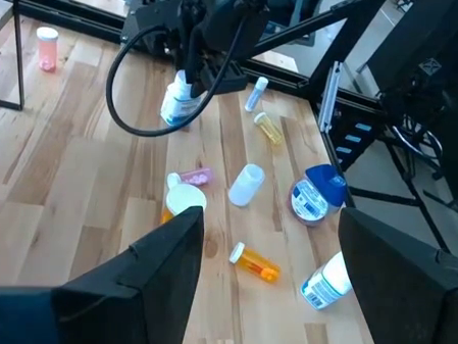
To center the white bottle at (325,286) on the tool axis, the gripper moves 8.2 centimetres right and 21.5 centimetres down.
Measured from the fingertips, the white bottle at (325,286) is 32.3 centimetres away.
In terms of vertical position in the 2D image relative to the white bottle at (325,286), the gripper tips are further up.
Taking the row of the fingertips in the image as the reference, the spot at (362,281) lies below it.
